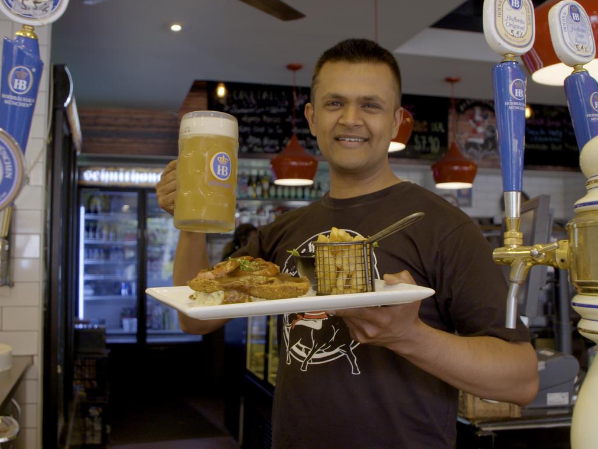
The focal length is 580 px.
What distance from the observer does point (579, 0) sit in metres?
1.34

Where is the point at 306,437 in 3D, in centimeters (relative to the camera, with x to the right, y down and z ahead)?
(2, 52, 140)

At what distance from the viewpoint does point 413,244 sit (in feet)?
4.62

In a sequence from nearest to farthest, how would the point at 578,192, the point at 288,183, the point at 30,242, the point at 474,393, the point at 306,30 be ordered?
the point at 474,393, the point at 30,242, the point at 306,30, the point at 288,183, the point at 578,192

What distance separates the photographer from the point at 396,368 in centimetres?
137

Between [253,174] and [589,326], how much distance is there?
23.3 ft

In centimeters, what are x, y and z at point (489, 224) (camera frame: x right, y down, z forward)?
(243, 0, 735)

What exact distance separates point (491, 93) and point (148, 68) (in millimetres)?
3728

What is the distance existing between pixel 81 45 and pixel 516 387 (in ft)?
14.8

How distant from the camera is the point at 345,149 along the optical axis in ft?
5.02

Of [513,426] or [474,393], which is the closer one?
[474,393]

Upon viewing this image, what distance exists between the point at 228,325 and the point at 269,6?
123 inches

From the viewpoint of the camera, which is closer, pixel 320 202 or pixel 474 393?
pixel 474 393

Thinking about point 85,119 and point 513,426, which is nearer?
point 513,426

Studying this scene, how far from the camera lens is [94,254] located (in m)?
7.40

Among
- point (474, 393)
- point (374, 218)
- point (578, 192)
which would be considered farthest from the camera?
point (578, 192)

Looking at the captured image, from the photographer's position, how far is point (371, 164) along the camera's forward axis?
155 centimetres

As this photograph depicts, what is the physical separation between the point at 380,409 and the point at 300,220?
60cm

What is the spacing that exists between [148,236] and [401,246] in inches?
253

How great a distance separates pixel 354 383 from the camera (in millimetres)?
1370

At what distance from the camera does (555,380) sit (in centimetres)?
254

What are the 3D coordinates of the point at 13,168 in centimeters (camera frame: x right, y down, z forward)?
(-60, -12, 121)

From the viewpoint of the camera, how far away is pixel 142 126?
6.69 meters
